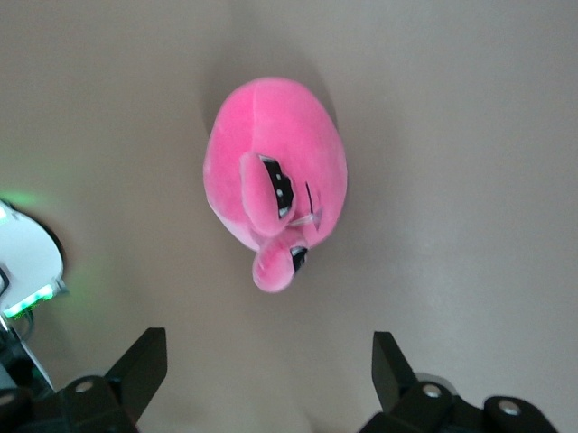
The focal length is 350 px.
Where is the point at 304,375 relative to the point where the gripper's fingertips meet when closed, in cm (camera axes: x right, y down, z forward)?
(3.2, 19.6, 41.5)

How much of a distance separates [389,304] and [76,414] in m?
0.44

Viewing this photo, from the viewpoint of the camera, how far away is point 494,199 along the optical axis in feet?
1.27

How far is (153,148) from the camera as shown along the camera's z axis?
451 millimetres

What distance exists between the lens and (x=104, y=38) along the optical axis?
15.76 inches

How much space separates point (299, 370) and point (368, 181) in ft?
1.14

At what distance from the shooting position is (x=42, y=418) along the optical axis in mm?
100

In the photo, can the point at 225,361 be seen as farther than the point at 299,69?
Yes

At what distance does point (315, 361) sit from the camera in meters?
0.56

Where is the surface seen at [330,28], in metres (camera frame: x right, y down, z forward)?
(0.039, -0.192, 0.347)

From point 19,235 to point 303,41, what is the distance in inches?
20.89

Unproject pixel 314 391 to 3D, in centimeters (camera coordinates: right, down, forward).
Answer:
(3.9, 29.0, 59.1)

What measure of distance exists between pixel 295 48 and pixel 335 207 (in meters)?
0.17

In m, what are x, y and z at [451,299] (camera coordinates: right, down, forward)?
(0.209, 0.103, 0.456)

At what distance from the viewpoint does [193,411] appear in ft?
2.29

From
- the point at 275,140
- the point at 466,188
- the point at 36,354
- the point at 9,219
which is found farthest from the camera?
the point at 36,354

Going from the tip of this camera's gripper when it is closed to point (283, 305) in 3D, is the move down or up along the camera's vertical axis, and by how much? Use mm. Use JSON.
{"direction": "down", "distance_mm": 65}

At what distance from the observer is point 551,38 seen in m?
0.31

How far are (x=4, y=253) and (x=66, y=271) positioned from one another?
9.0 centimetres

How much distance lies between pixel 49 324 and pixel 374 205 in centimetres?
66.1

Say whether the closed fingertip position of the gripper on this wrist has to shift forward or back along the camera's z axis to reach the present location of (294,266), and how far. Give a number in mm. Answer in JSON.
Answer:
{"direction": "forward", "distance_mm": 127}

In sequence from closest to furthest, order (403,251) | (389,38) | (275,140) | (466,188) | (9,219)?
(275,140), (389,38), (466,188), (403,251), (9,219)

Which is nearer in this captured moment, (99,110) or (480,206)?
(480,206)

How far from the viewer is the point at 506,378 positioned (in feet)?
1.62

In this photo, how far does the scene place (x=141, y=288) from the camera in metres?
0.57

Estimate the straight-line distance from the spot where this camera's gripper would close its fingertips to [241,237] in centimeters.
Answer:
17.6

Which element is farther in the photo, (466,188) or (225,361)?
(225,361)
